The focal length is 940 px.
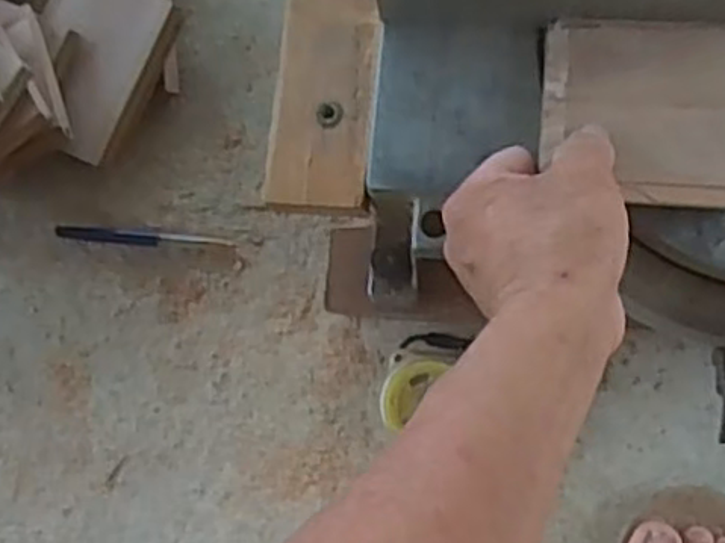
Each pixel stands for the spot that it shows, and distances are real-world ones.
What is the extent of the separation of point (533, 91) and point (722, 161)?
0.106 m

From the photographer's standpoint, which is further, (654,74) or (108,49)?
(108,49)

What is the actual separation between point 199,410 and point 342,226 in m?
0.155

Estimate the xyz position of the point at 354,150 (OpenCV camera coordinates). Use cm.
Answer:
(-0.4, -6.8, 52.8)

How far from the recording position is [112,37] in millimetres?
648

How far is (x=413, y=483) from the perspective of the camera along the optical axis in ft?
1.040

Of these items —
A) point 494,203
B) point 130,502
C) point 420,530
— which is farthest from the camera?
point 130,502

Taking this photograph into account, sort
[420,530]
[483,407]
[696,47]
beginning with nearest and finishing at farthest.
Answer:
[420,530]
[483,407]
[696,47]

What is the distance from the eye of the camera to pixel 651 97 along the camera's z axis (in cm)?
48.1

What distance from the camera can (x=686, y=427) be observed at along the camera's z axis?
57.7 centimetres

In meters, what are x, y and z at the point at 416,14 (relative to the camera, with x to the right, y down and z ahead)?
(0.030, -0.142, 0.522)

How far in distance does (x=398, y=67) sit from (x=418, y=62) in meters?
0.011

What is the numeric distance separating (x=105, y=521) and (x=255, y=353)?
0.148 metres

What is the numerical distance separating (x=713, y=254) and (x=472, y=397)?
0.680 ft

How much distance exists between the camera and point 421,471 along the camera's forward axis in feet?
1.052

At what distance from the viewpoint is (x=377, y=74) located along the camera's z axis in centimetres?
52.8

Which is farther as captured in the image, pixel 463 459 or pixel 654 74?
pixel 654 74

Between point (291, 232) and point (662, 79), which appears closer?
point (662, 79)

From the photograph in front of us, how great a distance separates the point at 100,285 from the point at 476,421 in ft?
1.251

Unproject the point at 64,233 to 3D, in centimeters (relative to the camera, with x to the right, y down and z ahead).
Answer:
(-20.4, -2.6, 65.2)

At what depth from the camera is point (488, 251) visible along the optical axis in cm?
42.1

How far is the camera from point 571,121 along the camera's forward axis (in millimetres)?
482

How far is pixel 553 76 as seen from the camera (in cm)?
49.3
